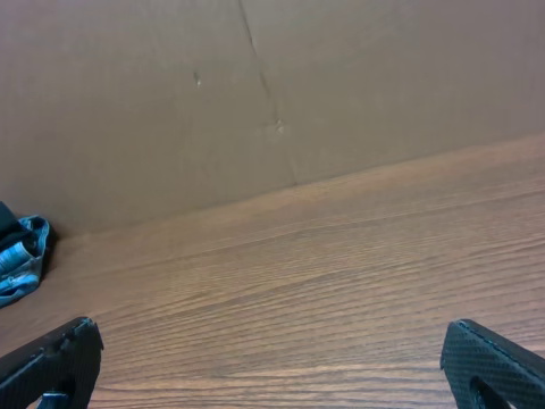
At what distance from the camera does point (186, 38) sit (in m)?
0.547

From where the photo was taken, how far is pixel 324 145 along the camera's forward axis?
1.980ft

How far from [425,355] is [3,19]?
0.724 metres

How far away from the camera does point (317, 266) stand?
16.75 inches

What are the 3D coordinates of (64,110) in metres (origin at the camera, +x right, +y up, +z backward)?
(-0.357, 0.161, -0.625)

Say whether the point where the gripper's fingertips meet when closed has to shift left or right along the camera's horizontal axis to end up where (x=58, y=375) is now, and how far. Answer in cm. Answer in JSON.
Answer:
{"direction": "left", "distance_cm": 4.5}

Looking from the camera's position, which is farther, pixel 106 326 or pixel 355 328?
pixel 106 326

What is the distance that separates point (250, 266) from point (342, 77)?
1.015ft

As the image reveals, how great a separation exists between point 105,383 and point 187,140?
39.0 centimetres

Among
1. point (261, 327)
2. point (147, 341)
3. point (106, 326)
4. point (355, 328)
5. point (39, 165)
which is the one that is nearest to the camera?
point (355, 328)

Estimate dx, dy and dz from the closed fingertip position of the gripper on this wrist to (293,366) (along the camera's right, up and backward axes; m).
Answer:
(0.018, -0.103, -0.218)

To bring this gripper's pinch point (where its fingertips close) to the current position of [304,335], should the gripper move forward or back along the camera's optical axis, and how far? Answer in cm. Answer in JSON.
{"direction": "forward", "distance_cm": 24.5}

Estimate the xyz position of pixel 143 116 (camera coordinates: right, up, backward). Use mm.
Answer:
(-216, 148, -615)

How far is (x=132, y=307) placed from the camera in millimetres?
470

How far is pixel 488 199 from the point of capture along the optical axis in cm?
43.6

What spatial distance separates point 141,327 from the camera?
1.396ft

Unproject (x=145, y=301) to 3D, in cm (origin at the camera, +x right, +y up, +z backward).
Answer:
(-16.2, -12.4, -47.0)

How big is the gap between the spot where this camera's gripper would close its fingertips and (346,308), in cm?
27.5

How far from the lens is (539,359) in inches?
2.73

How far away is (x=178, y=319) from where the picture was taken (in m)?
0.419

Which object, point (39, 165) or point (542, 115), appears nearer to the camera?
point (542, 115)

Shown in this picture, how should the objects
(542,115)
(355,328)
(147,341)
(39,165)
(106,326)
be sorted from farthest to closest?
(39,165)
(542,115)
(106,326)
(147,341)
(355,328)

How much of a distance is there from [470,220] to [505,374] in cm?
38.4

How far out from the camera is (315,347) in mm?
324

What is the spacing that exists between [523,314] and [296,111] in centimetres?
40.7

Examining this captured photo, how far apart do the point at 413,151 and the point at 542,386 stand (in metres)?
0.568

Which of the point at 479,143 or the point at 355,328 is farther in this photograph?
the point at 479,143
